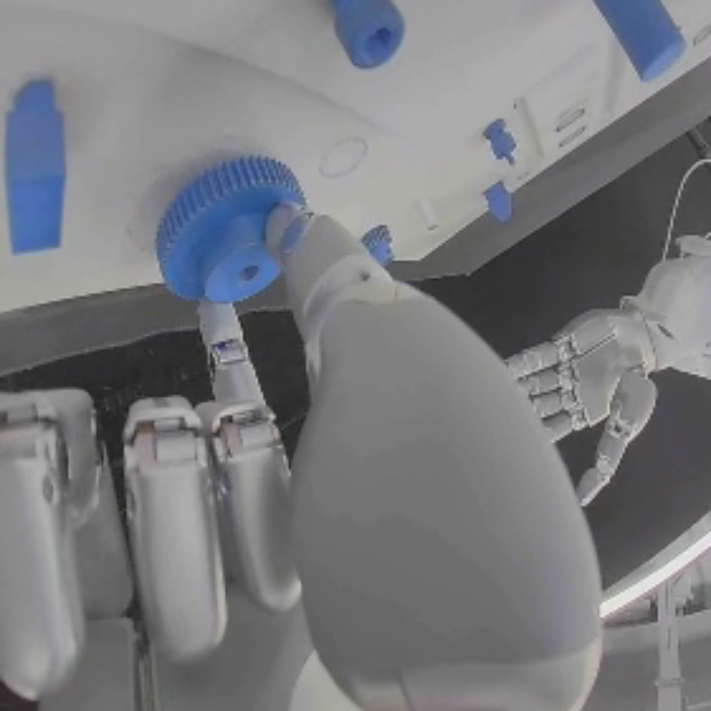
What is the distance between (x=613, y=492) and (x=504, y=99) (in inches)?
44.75

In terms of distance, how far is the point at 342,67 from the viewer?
0.274 ft

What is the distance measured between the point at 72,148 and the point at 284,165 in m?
0.080

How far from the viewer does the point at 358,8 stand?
0.056 meters

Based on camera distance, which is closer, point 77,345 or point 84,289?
point 84,289

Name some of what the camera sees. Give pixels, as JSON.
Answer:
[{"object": "gear", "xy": [223, 226]}]

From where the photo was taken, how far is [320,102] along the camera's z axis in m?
0.107

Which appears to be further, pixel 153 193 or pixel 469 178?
pixel 469 178

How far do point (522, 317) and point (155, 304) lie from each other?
962 mm

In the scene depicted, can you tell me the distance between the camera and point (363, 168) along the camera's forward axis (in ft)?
0.526

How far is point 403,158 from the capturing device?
0.557ft

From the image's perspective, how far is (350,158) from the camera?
0.482 feet

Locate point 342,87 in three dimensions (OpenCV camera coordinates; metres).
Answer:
(-0.003, -0.065, 0.091)

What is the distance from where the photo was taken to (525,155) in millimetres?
240

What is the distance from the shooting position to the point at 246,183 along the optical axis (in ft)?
0.361

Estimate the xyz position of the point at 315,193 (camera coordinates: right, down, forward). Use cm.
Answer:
(-1.9, -6.4, 15.9)

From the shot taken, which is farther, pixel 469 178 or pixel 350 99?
pixel 469 178

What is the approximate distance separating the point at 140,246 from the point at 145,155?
45 millimetres
